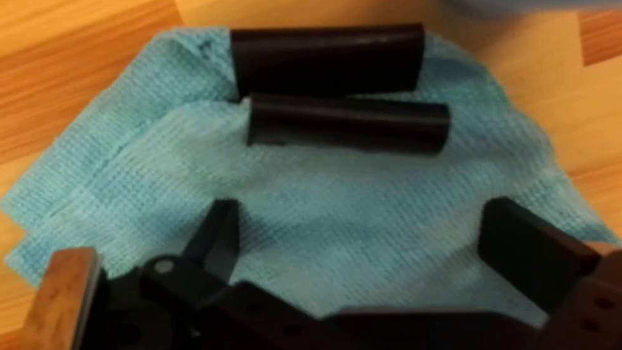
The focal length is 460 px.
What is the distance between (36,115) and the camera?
0.517 ft

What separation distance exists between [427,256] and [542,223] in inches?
1.53

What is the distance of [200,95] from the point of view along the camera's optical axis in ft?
0.47

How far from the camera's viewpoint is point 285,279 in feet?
0.54

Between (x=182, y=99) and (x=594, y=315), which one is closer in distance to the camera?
(x=594, y=315)

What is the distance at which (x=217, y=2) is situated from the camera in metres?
0.15

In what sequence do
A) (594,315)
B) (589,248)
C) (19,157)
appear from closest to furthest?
1. (594,315)
2. (589,248)
3. (19,157)

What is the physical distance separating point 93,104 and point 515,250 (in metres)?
0.14

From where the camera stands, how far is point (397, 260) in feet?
0.53

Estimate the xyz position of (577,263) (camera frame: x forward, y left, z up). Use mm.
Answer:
(118, -64, -21)

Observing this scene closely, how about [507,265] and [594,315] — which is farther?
[507,265]

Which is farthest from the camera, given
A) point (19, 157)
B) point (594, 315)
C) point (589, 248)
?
point (19, 157)

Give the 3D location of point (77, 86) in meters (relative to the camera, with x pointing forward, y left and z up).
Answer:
(0.154, 0.081, 0.031)

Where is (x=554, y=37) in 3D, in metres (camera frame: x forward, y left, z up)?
(0.151, -0.077, 0.044)

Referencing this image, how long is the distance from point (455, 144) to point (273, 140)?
0.188 ft

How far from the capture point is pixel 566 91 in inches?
6.23

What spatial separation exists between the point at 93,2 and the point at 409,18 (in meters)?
0.10

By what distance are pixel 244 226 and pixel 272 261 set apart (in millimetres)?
17

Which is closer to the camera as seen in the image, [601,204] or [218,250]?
[218,250]

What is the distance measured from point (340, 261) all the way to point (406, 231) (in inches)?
0.97

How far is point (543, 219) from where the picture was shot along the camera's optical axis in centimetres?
14.3

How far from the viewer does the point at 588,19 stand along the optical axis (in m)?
0.15

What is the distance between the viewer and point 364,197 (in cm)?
15.6
